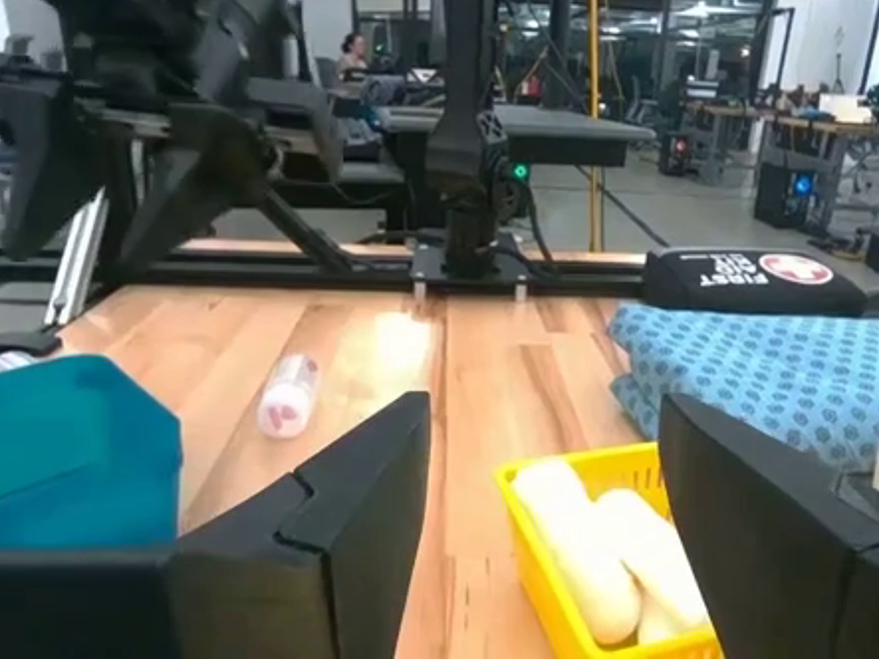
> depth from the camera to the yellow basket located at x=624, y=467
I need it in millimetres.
319
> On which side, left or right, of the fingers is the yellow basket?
right
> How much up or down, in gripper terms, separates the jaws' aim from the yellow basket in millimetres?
131 down
